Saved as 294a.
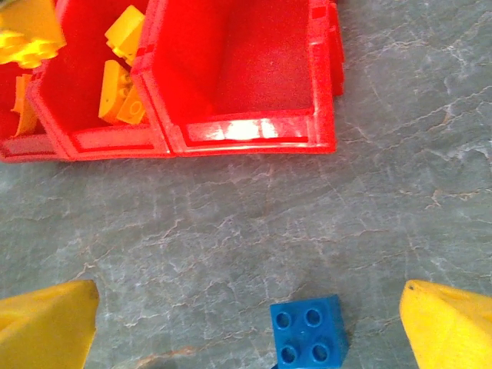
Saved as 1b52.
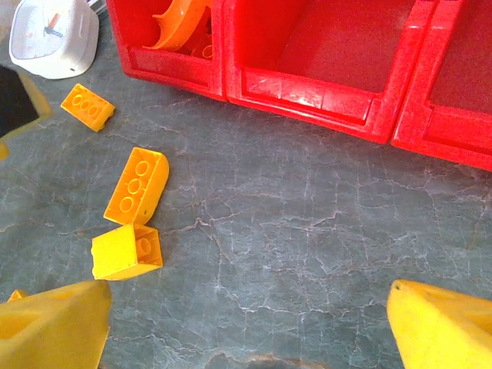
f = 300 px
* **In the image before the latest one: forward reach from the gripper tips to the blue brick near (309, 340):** 3.1 centimeters
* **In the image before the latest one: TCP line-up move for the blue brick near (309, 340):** 3.0 centimeters right; 6.4 centimeters down
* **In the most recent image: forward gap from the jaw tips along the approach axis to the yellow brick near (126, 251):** 10.3 centimeters
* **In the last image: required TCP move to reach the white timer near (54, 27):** 22.1 centimeters left; 8.3 centimeters up; 31.1 centimeters forward
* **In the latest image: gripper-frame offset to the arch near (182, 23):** 5.5 centimeters left; 8.2 centimeters up; 20.3 centimeters forward
